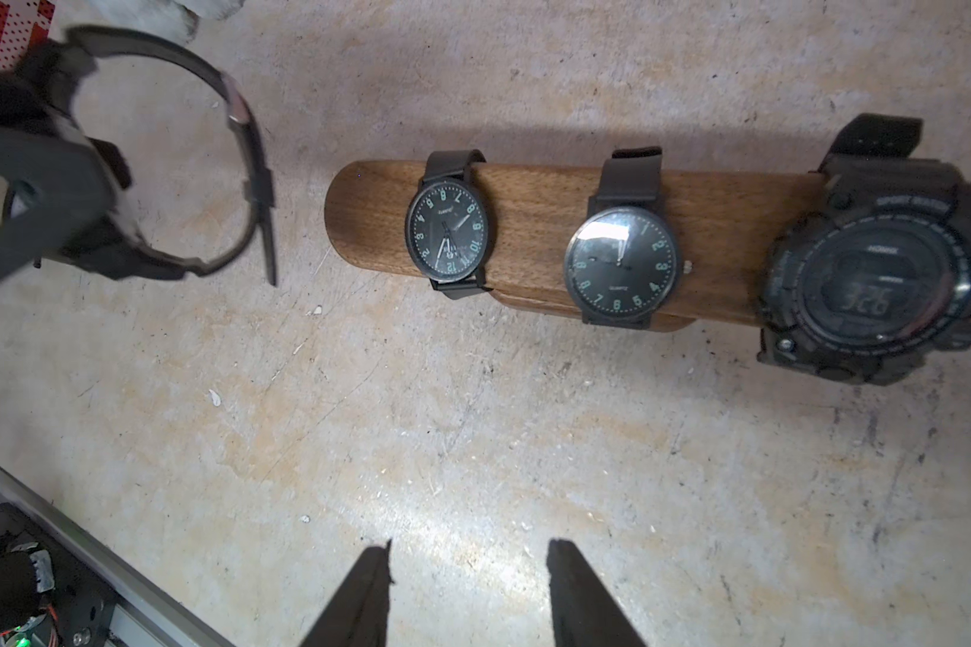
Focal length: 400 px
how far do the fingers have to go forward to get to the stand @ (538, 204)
0.109 m
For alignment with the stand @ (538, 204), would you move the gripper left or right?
right
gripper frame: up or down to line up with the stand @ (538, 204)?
up
